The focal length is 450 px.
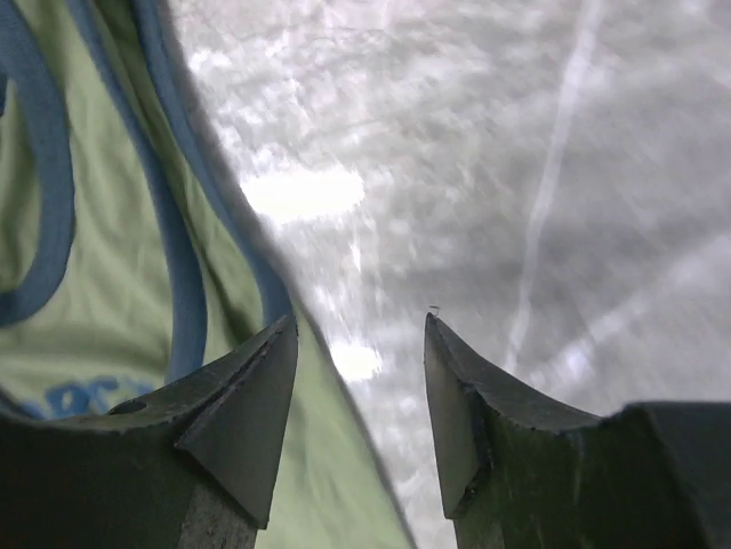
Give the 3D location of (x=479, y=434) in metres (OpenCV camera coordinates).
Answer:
(0.016, 0.025, 0.070)

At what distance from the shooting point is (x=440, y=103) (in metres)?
0.184

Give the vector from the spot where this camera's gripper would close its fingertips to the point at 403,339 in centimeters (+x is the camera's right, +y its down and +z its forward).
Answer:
(1.9, 1.2, 5.7)

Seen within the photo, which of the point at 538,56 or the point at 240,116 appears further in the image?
the point at 240,116

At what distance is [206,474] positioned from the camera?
72 mm

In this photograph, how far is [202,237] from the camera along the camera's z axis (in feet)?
0.689

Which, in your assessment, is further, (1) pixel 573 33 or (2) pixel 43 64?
(2) pixel 43 64

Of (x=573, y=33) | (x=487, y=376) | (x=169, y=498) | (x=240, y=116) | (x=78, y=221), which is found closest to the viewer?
(x=169, y=498)

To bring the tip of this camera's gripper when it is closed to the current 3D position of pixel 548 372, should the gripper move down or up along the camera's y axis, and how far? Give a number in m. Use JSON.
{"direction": "down", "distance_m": 0.026}

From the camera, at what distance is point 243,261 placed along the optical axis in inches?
8.26

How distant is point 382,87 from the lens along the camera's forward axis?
0.611 ft

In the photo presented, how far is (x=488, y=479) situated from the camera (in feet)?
0.214

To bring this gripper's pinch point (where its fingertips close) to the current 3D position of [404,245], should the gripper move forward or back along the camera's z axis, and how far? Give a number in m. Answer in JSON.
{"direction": "forward", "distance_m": 0.049}

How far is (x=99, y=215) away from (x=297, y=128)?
0.107m

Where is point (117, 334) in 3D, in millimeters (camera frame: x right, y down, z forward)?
(-131, 32, 227)

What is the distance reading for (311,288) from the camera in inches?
8.18

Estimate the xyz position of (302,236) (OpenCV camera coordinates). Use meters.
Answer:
(-0.033, -0.016, 0.203)

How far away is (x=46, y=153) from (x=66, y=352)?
101 mm

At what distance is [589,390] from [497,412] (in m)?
0.152

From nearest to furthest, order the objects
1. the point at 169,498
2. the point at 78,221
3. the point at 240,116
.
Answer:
the point at 169,498 < the point at 240,116 < the point at 78,221

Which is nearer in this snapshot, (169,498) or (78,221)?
(169,498)

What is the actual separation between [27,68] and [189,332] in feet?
0.465

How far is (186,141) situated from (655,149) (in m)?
0.198

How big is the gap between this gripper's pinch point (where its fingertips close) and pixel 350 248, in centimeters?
6.0

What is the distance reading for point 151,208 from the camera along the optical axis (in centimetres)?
21.1

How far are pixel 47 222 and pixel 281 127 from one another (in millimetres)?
129

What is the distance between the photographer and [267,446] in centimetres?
11.0
